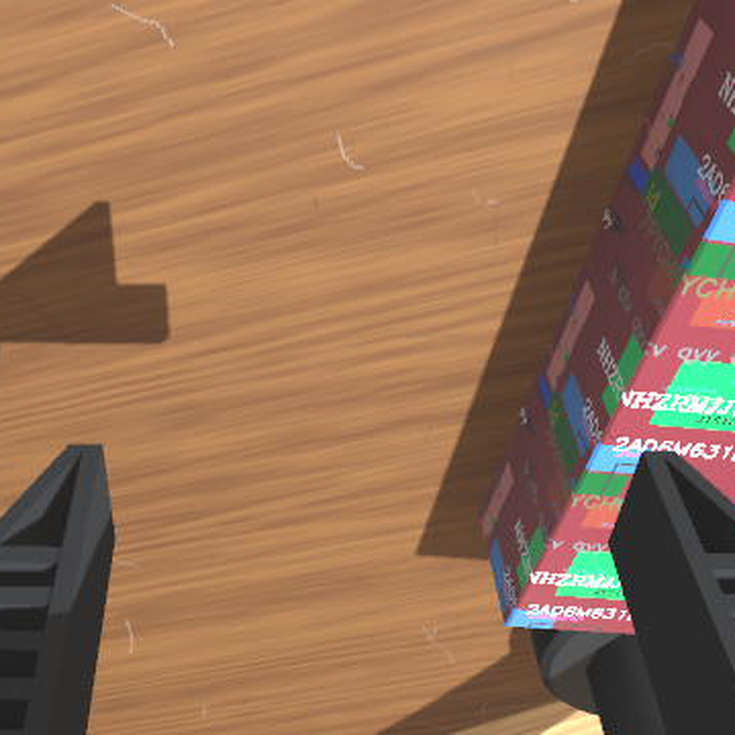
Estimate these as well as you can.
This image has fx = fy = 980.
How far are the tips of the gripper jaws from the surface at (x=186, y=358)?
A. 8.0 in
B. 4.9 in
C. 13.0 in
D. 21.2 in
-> A
